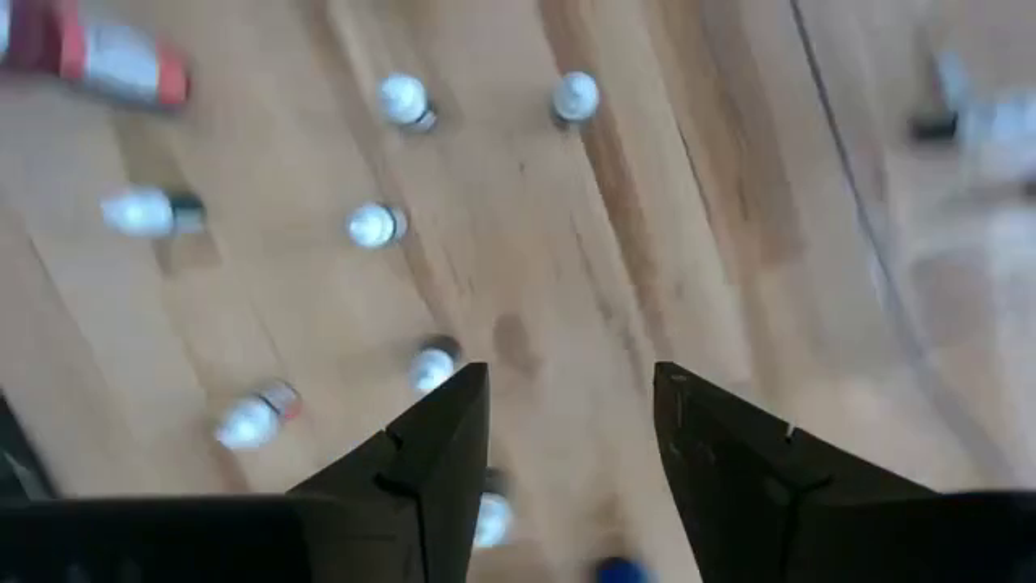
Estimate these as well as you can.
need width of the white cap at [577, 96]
About 1.7 cm
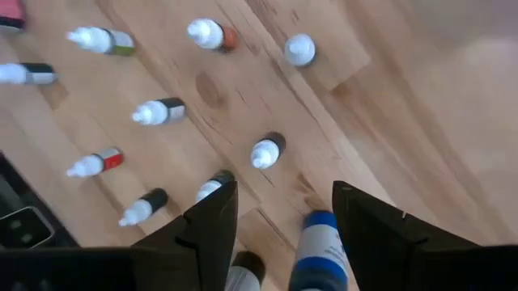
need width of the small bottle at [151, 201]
About 1.8 cm
